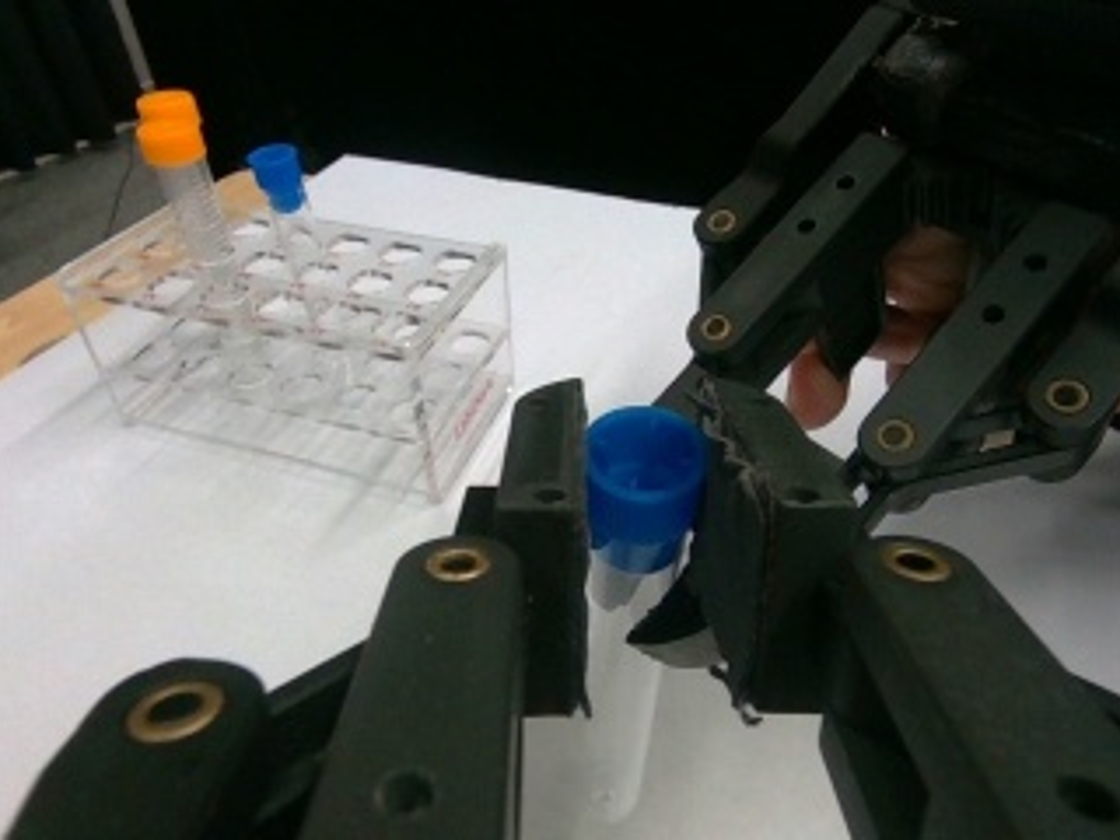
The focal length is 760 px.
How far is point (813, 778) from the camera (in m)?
0.22
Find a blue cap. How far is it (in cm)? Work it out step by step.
Position in the image: (645, 446)
Endpoints: (647, 407), (647, 544)
Apparent size = 544 - 407 = 137 px
Real size ≈ 1.8 cm
Depth = focal length * real size / apparent size = 760 * 1.8 / 137 = 10.0 cm
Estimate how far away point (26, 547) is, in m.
0.28
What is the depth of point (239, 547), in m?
0.28
